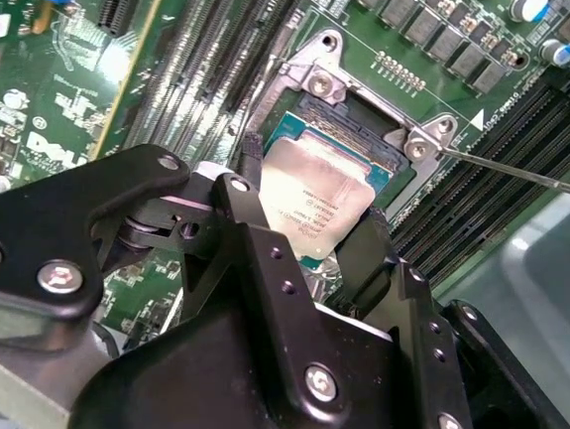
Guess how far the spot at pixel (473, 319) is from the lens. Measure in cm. 11.1
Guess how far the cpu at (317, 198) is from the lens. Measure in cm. 14.4
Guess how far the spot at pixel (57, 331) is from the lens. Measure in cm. 5.7
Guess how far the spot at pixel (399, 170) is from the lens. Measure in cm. 16.3
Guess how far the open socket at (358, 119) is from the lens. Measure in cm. 15.5
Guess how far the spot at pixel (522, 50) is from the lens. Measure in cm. 14.2
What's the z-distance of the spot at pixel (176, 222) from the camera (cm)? 10.2
